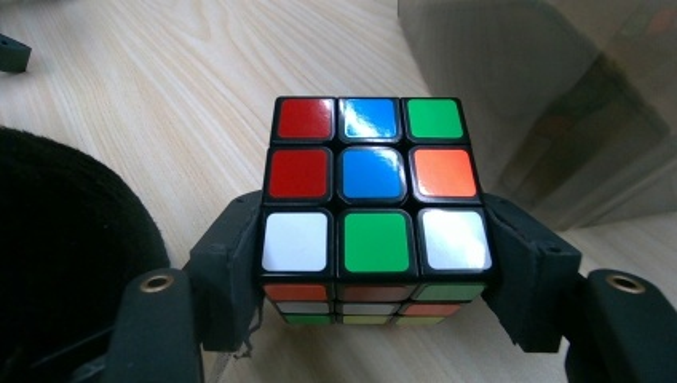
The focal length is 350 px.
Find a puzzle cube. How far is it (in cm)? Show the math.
Pixel: (372, 192)
Opposite edges: (262, 211), (483, 211)
Size in the image = 483 - 262 = 221 px
Real size ≈ 4.8 cm
Distance = focal length * real size / size in the image = 350 * 4.8 / 221 = 7.6 cm
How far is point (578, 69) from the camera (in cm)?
9.4
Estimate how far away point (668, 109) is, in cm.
8.8
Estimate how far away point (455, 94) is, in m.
0.174
